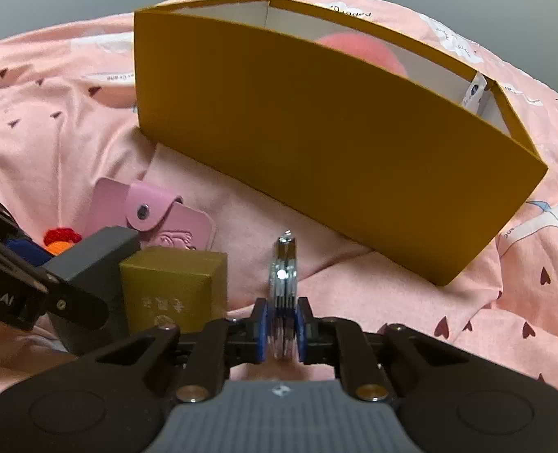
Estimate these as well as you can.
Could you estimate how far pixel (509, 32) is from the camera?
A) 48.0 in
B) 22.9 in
A
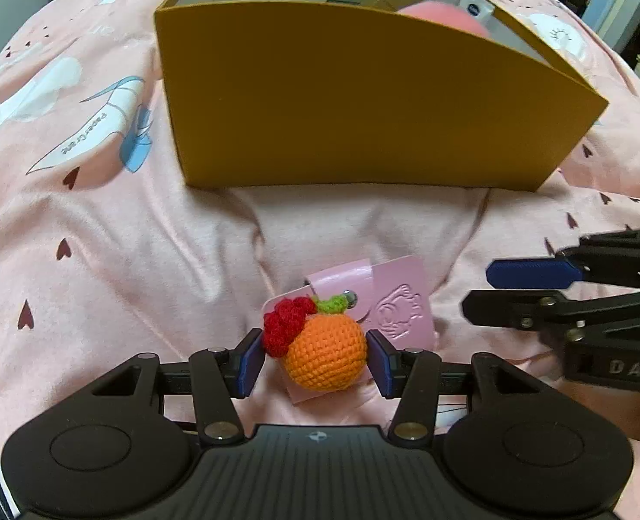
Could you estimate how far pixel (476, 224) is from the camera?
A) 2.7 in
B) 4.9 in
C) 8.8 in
C
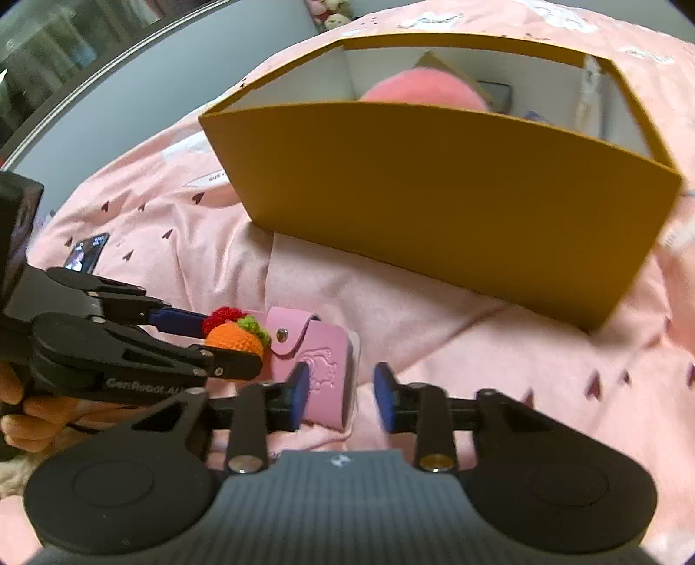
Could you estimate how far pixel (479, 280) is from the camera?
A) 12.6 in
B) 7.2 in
B
